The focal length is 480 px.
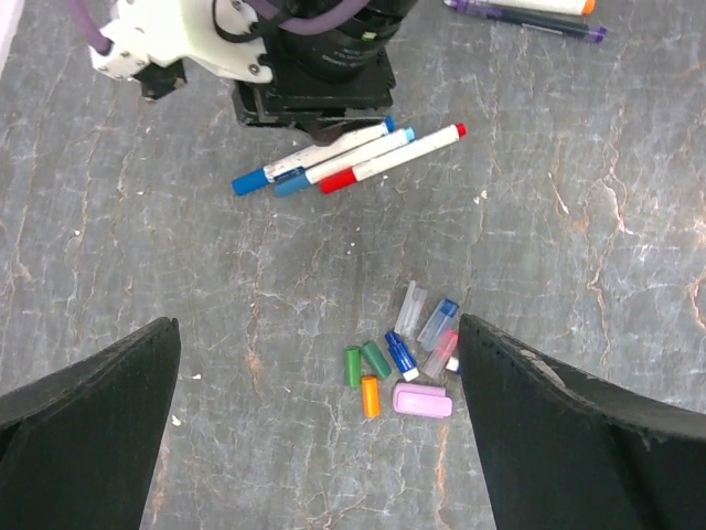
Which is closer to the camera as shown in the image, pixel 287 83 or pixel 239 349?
pixel 287 83

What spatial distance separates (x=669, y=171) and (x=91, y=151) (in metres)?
0.490

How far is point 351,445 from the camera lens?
1.301 ft

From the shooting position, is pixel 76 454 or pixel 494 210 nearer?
pixel 76 454

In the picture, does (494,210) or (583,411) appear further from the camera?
(494,210)

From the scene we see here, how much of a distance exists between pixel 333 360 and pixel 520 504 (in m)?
0.303

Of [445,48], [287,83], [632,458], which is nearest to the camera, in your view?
[632,458]

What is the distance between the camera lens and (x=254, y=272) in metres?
0.413

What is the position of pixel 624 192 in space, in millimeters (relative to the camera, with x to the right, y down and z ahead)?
(199, -53, 361)

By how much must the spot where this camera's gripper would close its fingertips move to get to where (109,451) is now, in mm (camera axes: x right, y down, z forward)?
(-39, 20, -53)

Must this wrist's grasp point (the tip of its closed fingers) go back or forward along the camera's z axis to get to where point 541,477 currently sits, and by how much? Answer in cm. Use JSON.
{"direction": "back", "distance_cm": 5.5}

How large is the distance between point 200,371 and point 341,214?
18.9cm

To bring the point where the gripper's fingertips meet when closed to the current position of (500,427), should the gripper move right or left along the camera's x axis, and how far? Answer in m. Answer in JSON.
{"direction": "right", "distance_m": 0.046}

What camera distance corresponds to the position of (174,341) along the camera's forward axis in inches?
5.56

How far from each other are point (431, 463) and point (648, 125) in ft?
0.991

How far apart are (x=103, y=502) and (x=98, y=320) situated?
399mm

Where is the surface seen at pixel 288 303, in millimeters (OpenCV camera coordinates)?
(-56, 33, 407)

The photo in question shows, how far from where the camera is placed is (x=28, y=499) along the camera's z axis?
0.225ft

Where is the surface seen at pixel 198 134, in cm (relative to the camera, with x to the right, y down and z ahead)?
(-14.1, -11.8, 42.4)

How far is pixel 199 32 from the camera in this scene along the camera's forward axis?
8.79 inches

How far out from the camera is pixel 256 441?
0.412 metres

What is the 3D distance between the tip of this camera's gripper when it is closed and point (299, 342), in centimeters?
26.3

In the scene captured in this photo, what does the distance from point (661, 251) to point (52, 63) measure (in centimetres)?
56.3

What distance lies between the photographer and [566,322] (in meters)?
0.368

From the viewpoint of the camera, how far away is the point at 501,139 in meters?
0.377

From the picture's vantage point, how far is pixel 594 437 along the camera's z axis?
0.076m

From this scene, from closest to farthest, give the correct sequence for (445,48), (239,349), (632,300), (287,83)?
(287,83) → (632,300) → (445,48) → (239,349)
